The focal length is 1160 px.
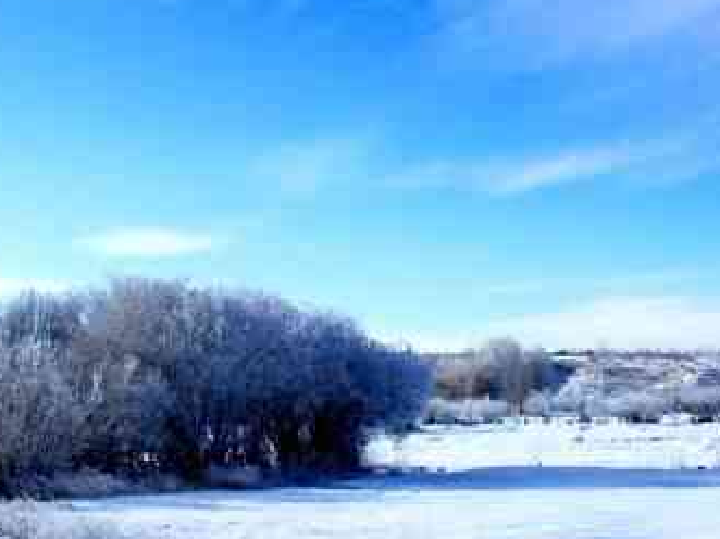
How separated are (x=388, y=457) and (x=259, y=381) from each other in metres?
7.41

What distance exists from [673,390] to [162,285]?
4166 centimetres

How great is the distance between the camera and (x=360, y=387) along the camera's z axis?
90.1ft

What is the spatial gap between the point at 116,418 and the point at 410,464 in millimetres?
8717

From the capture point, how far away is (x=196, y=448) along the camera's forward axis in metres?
24.8

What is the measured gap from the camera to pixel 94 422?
895 inches

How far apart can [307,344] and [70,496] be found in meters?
8.06

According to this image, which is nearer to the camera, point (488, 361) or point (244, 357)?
point (244, 357)

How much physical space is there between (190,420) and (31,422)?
418 cm

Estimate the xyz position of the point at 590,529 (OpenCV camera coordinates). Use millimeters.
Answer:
(2535, 2846, 12850)

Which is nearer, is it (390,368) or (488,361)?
(390,368)

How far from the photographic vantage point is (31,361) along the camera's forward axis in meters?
21.7

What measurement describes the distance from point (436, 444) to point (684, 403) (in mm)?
22485

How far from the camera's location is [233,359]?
25.1 m

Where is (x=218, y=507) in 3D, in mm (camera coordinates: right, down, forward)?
(-2047, 3453, 17241)

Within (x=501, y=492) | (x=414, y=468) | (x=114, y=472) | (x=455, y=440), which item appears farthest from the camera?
(x=455, y=440)

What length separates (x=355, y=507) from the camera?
1685 centimetres

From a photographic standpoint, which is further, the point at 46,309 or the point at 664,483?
the point at 46,309

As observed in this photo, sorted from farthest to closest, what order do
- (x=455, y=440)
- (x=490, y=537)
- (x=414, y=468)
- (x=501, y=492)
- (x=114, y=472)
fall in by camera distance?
(x=455, y=440), (x=414, y=468), (x=114, y=472), (x=501, y=492), (x=490, y=537)

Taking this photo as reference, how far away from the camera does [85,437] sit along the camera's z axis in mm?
22358

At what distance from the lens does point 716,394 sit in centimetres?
5748

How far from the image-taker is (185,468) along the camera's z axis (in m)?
24.4

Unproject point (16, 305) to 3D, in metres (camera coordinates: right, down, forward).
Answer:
(-8.02, 0.82, 27.55)
